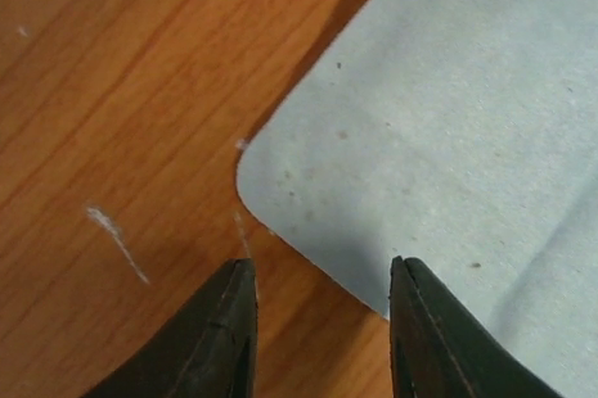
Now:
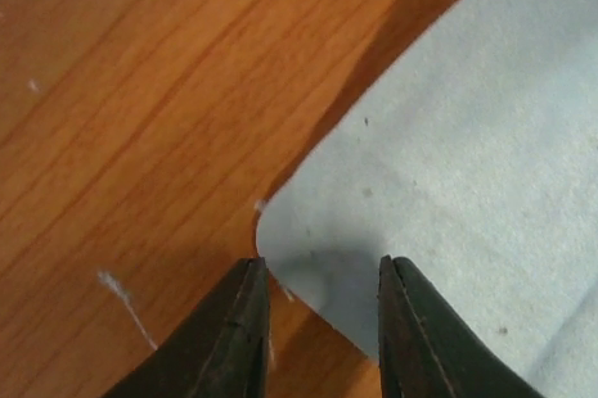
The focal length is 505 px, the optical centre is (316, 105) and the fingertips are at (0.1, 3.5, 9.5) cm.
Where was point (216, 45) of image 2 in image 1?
out of view
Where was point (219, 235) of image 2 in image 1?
[202, 174]
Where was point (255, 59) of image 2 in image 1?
[235, 4]
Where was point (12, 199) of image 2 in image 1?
[3, 141]
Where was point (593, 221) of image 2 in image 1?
[563, 160]
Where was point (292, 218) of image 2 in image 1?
[271, 160]
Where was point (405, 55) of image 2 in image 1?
out of view
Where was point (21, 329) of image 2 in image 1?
[17, 261]
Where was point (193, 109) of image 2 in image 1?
[176, 53]
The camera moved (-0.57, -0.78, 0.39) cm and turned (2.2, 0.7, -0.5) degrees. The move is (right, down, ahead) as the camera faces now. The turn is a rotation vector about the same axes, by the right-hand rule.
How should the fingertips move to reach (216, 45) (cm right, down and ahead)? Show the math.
Match in image 1: out of view, so can't triangulate
Estimated depth ~ 10.0 cm
Right of the camera = (x - centre x) * depth / focal length = (216 - 316) * 10.0 / 505 = -2.0 cm
Down from the camera = (y - centre y) * depth / focal length = (45 - 105) * 10.0 / 505 = -1.2 cm
Offset = (right, down, depth) - fingertips = (-2.0, -1.2, 10.0) - (0.1, 3.5, 9.5) = (-2.1, -4.7, 0.5) cm
If I closed now, would that point be between the fingertips? no
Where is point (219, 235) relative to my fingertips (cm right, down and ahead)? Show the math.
Match in image 1: (202, 174)
Lens distortion: small
Corrected for the turn = (202, 174) rotated by (-2.2, -0.7, 0.5) degrees = (194, 193)
Shift in y = 193 - 235 = -42 px
Pixels from centre = 193 - 105 = 88 px
Depth = (focal length * move down - pixels from centre * move ahead) / shift = (505 * (-0.78) - 88 * 0.39) / (-42) = (-393.9 - 34.32) / (-42) = -428.22 / (-42) = 10.2 cm
Right of the camera = (x - centre x) * depth / focal length = (219 - 316) * 10.2 / 505 = -2.0 cm
Down from the camera = (y - centre y) * depth / focal length = (235 - 105) * 10.2 / 505 = 2.6 cm
Offset = (right, down, depth) - fingertips = (-2.0, 2.6, 10.2) - (0.1, 3.5, 9.5) = (-2.1, -0.9, 0.7) cm
If I closed now, would that point be between the fingertips? maybe
